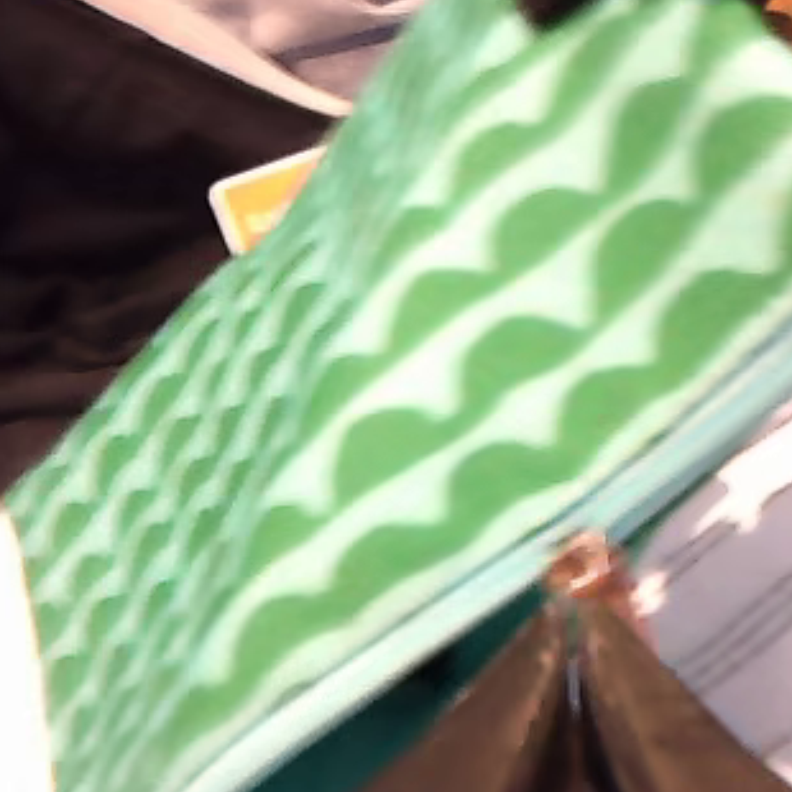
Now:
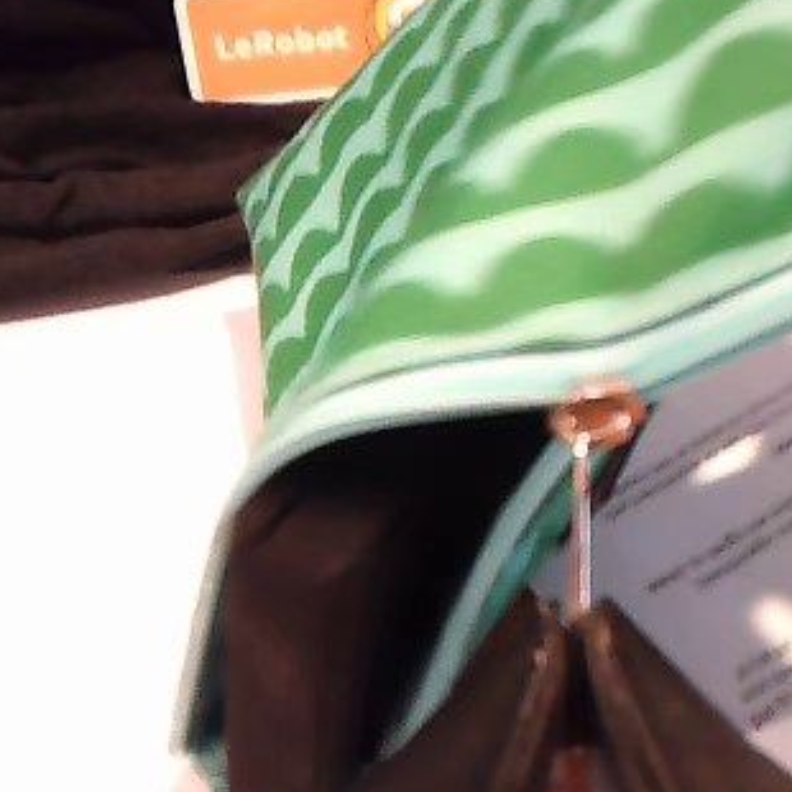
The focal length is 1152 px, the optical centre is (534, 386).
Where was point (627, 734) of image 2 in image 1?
on the gripper
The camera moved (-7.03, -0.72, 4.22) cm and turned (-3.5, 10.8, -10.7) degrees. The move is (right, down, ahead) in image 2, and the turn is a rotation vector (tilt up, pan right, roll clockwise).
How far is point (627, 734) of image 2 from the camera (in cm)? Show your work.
Match in image 1: it moves with the camera, so can't triangulate
Depth by eye ≈ 9.8 cm
